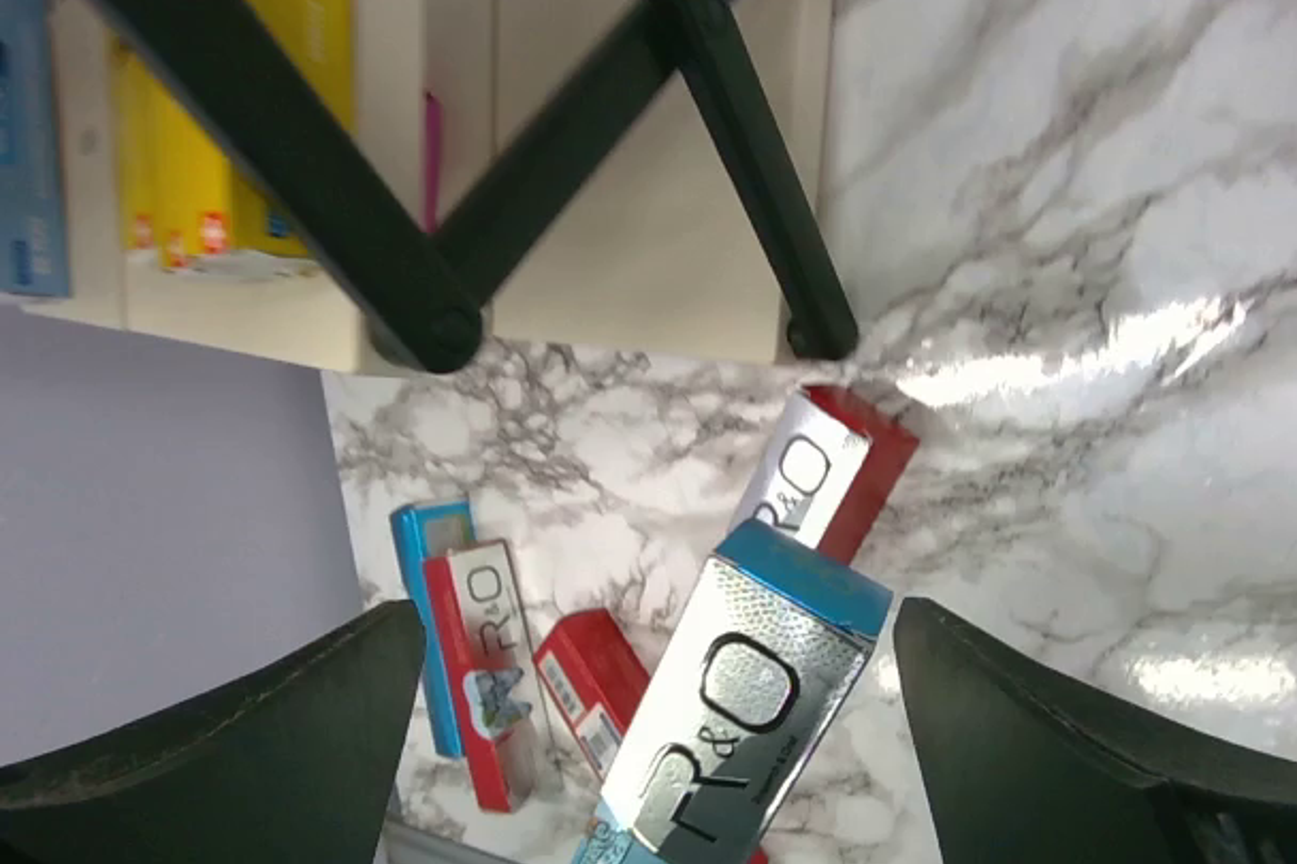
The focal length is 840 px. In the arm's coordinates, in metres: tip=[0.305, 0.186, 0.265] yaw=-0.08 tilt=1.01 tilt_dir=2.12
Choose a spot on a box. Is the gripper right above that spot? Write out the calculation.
Box: pixel (837, 457)
Going straight down, the gripper lands at: (1105, 502)
Gap right in the picture ≈ -0.097 m
Gap up in the picture ≈ 0.017 m
Picture right, in the arm's axes = (cos(yaw), sin(yaw)) = (cos(-0.08), sin(-0.08)) = (0.997, -0.080)
Picture up, in the arm's axes = (-sin(yaw), cos(yaw)) = (0.080, 0.997)
Move = gap right · picture right + gap up · picture up = -0.097 · (0.997, -0.080) + 0.017 · (0.080, 0.997) = (-0.095, 0.025) m
Target = tip + move = (0.305, 0.186) + (-0.095, 0.025) = (0.210, 0.211) m
Length of the move = √((-0.095)² + 0.025²) = 0.098 m
Lined up (within 0.02 m)? 0.098 ≥ 0.02, so no
